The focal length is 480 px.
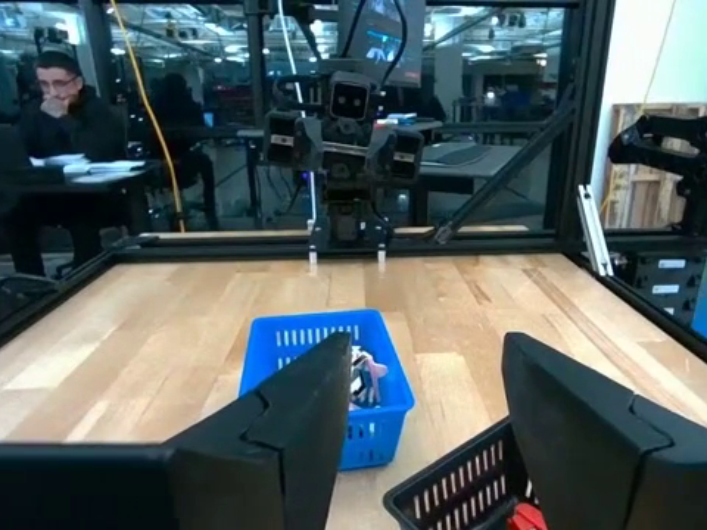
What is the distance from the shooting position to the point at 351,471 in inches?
13.09

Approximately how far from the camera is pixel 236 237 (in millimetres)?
847

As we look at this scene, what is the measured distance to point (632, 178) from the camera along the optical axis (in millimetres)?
3370

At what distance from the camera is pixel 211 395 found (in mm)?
426

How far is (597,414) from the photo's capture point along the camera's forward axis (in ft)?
0.214

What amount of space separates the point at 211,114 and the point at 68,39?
98.8 cm

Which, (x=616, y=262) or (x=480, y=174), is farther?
(x=480, y=174)

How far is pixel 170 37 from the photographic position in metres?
3.034

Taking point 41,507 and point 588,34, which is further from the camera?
point 588,34

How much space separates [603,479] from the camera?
0.209ft

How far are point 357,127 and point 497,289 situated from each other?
28.2cm

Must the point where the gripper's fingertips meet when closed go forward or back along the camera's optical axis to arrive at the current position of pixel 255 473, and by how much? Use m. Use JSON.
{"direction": "back", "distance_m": 0.058}

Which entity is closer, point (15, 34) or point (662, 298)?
point (662, 298)

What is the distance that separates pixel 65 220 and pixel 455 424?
253.5cm

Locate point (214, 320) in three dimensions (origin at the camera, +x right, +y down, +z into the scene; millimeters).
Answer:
(-162, 65, 569)

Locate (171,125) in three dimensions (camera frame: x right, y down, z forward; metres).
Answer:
(-1.183, -0.908, 3.186)

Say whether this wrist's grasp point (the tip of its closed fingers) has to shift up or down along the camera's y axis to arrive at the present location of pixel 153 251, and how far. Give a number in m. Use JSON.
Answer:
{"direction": "up", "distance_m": 0.042}

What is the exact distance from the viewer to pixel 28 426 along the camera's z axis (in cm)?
39.2

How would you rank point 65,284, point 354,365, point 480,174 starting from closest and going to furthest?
point 354,365
point 65,284
point 480,174

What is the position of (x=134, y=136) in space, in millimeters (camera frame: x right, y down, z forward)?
(-1263, -746, 2835)

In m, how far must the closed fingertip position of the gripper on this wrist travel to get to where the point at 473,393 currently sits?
0.333

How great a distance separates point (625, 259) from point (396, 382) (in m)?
0.623

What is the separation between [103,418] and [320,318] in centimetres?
19.5

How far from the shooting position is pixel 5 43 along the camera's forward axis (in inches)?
121.76

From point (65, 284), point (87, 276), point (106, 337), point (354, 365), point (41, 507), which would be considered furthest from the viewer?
point (87, 276)

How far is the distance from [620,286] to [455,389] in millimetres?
357

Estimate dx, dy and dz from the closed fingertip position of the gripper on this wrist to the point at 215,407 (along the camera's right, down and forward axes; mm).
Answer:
(-133, 100, 301)
